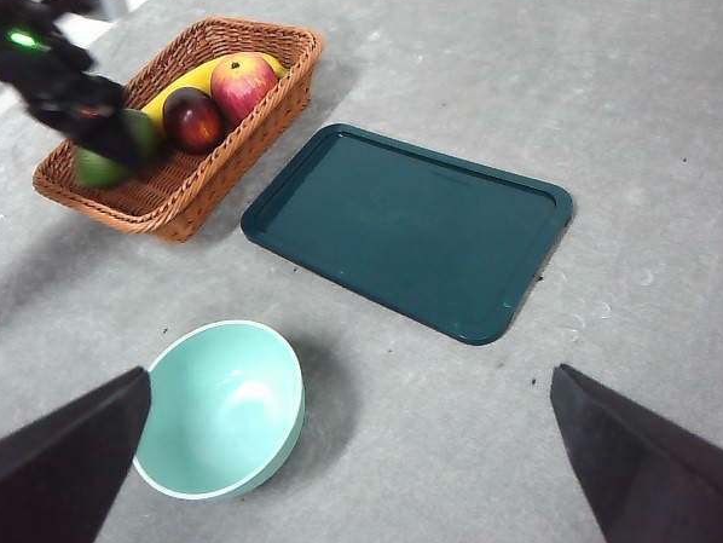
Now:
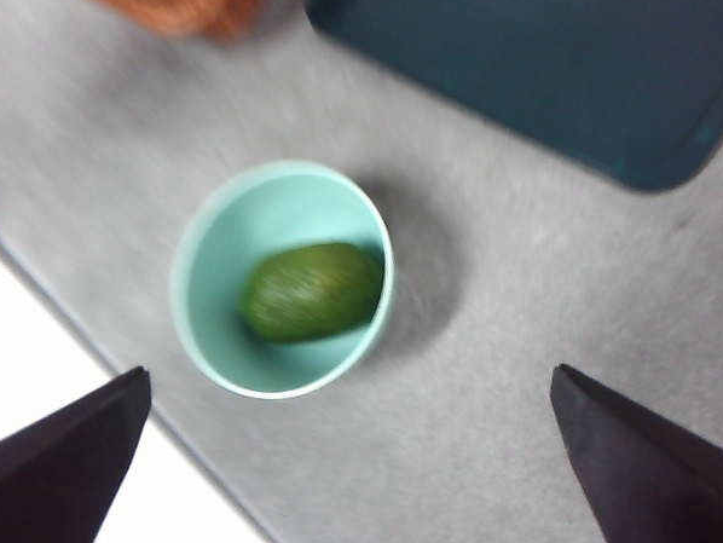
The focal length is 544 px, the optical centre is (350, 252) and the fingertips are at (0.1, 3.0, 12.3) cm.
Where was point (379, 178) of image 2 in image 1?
[293, 339]
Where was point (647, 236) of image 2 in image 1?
[479, 374]
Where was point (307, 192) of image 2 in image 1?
[240, 343]
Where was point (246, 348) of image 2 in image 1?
[176, 461]
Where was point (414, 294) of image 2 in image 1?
[319, 428]
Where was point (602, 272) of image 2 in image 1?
[452, 401]
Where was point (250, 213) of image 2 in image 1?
[194, 359]
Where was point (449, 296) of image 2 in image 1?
[345, 427]
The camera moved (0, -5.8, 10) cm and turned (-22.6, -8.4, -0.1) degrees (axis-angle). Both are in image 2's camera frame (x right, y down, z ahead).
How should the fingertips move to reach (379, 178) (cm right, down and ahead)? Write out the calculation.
Same point in image 1: (293, 339)
Lens distortion: small
Corrected for the turn = (293, 339) rotated by (22.6, 8.4, 0.1) degrees = (374, 121)
Shift in y = 121 - 178 = -57 px
Pixels from centre = 121 - 252 = -131 px
Depth = (focal length * move down - pixels from centre * move ahead) / shift = (544 * (-5.8) - (-131) * 10) / (-57) = (-3155.2 - (-1310)) / (-57) = -1845.2 / (-57) = 32.4 cm
Right of the camera = (x - centre x) * depth / focal length = (379 - 350) * 32.4 / 544 = 1.7 cm
Down from the camera = (y - centre y) * depth / focal length = (178 - 252) * 32.4 / 544 = -4.4 cm
Offset = (right, down, depth) - fingertips = (1.7, -4.4, 32.4) - (0.1, 3.0, 12.3) = (1.6, -7.4, 20.1) cm
If I closed now, would that point be between the fingertips? no
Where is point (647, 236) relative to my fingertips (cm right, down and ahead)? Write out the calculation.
Same point in image 1: (479, 374)
Lens distortion: small
Corrected for the turn = (479, 374) rotated by (22.6, 8.4, 0.1) degrees = (566, 157)
Shift in x = 566 - 647 = -81 px
Pixels from centre = 566 - 350 = 216 px
Depth = (focal length * move right - pixels from centre * move ahead) / shift = (544 * 0 - 216 * 10) / (-81) = (0 - 2160) / (-81) = -2160 / (-81) = 26.7 cm
Right of the camera = (x - centre x) * depth / focal length = (647 - 350) * 26.7 / 544 = 14.6 cm
Down from the camera = (y - centre y) * depth / focal length = (236 - 252) * 26.7 / 544 = -0.8 cm
Offset = (right, down, depth) - fingertips = (14.6, -0.8, 26.7) - (0.1, 3.0, 12.3) = (14.5, -3.8, 14.4) cm
If I closed now, would that point be between the fingertips? no
